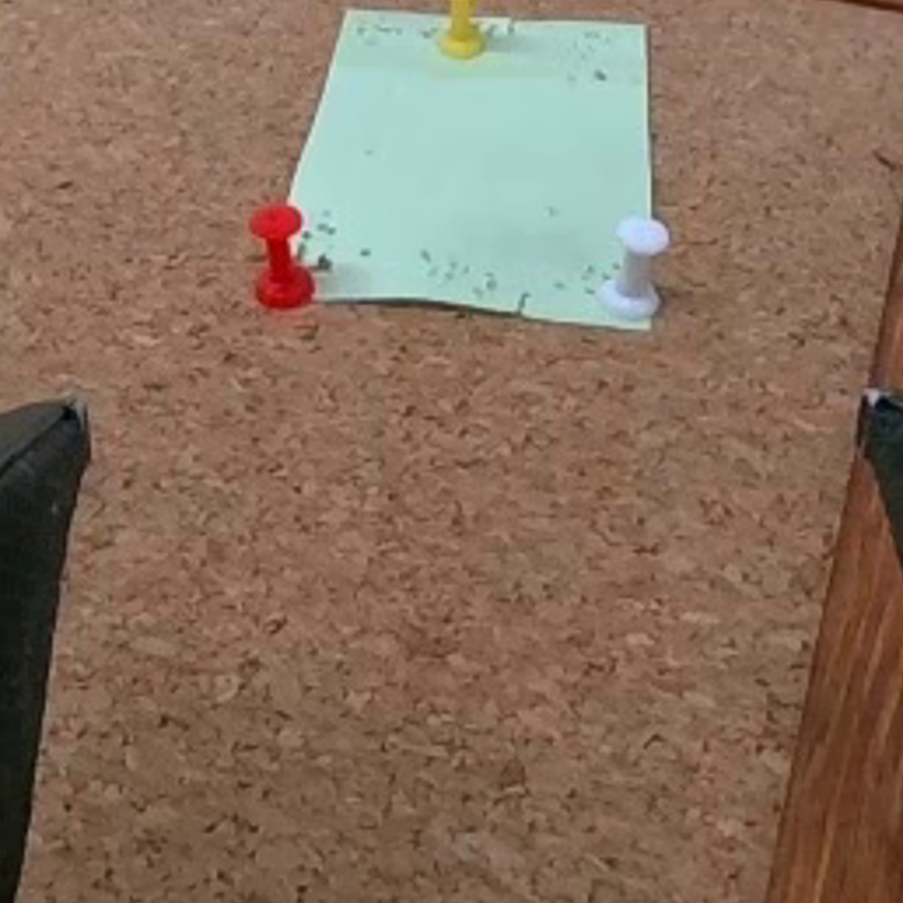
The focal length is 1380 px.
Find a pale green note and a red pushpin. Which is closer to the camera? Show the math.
Pale green note: at (481, 162), depth ≈ 20.0 cm
Red pushpin: at (285, 257), depth ≈ 17.5 cm
Comparison: 17.5 < 20.0
Closer to the camera: red pushpin
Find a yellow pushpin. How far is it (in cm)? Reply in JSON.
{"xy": [463, 8], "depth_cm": 22.1}
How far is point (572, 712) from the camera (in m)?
0.134
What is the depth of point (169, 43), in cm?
22.8
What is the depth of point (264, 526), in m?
0.152
